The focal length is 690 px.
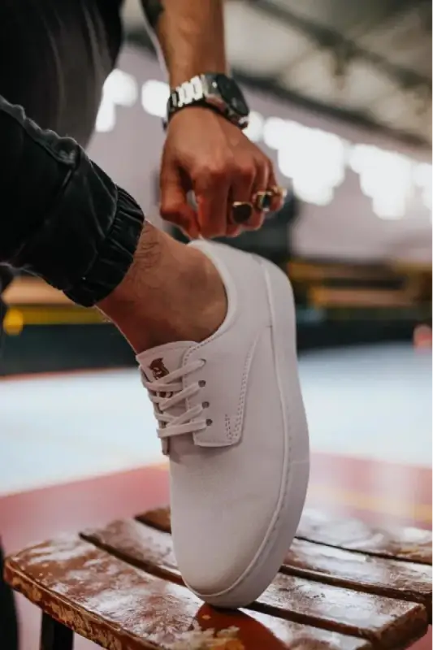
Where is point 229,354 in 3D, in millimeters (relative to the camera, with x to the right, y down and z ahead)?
(12, 27, 629)

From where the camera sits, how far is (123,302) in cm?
54

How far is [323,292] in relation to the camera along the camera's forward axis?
24.8 ft

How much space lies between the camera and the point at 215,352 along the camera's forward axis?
618mm

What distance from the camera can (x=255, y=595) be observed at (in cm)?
59

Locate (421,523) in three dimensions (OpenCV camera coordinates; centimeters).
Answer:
(38, 37, 129)

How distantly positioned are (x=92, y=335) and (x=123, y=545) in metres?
4.84

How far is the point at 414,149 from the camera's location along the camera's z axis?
9961mm

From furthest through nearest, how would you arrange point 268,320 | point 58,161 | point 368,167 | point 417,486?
point 368,167 > point 417,486 > point 268,320 > point 58,161

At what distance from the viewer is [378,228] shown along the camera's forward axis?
9.21m

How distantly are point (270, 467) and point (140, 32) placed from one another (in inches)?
265

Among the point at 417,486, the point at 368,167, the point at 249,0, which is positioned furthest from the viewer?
the point at 368,167

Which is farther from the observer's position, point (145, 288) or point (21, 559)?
point (21, 559)

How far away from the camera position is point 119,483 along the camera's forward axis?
1.74 m

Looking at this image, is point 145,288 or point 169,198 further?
point 169,198

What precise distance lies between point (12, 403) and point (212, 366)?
314 centimetres

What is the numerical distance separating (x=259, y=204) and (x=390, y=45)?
22.7 feet

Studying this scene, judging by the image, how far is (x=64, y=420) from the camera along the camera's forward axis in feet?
9.52

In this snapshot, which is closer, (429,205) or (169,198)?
(169,198)

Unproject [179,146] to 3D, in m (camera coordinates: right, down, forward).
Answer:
(-0.04, -0.20, 0.77)

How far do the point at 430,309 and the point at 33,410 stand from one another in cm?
655

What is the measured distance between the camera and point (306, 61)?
24.0 feet

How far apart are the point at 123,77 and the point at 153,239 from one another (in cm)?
626
